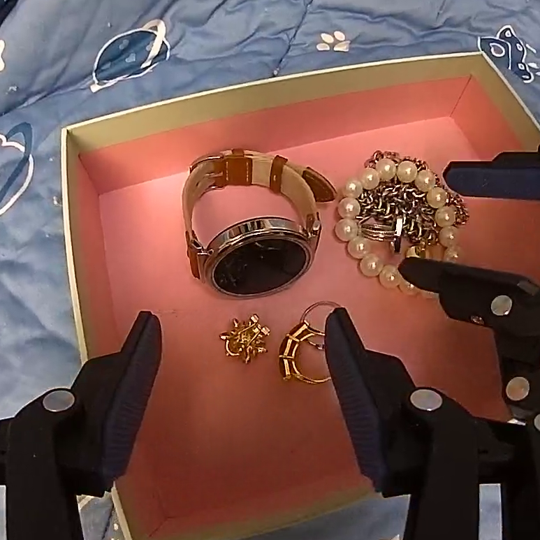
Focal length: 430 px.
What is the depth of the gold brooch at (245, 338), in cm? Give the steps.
Real size ≈ 1.8 cm
Endpoints: (227, 355), (261, 324)
Size in the image = √((261 − 227)² + (355 − 324)²) = 46 px
Depth = focal length × real size / size in the image = 430 × 1.8 / 46 = 16.8 cm
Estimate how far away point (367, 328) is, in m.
0.164
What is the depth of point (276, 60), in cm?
23.3
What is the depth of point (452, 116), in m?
0.218
